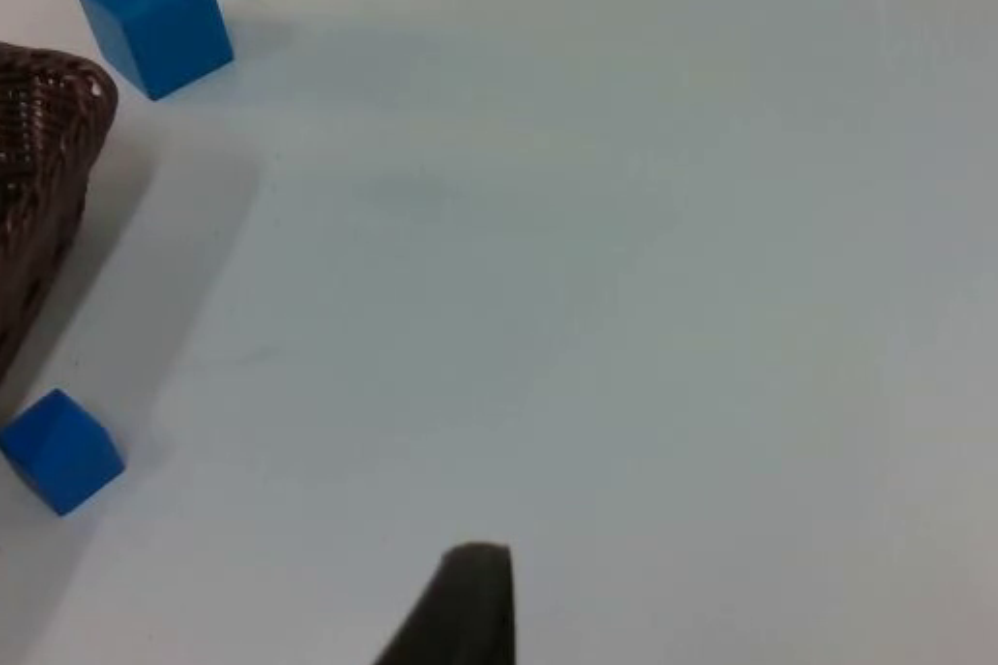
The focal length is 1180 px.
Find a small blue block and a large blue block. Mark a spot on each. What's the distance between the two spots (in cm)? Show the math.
Small blue block: at (60, 453), depth ~ 43.0 cm
Large blue block: at (151, 20), depth ~ 57.3 cm
Difference in the image plane ~ 19.2 cm
Depth difference = 57.3 - 43.0 = 14.3 cm
Distance = sqrt(difference in the image plane**2 + depth difference**2) = sqrt(19.2**2 + 14.3**2) = 23.9 cm
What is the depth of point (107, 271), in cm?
52.3
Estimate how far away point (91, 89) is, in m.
0.493
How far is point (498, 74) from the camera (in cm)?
61.2
